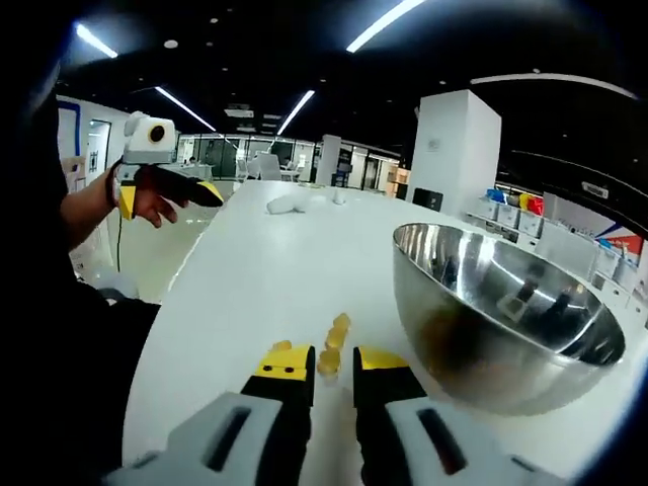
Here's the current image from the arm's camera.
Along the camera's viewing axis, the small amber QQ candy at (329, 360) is 13 cm out.
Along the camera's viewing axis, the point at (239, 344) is 13 cm out.
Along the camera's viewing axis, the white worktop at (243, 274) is 23 cm out.
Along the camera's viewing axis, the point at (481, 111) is 216 cm out.
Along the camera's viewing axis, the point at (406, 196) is 338 cm out.
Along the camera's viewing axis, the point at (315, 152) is 606 cm out.
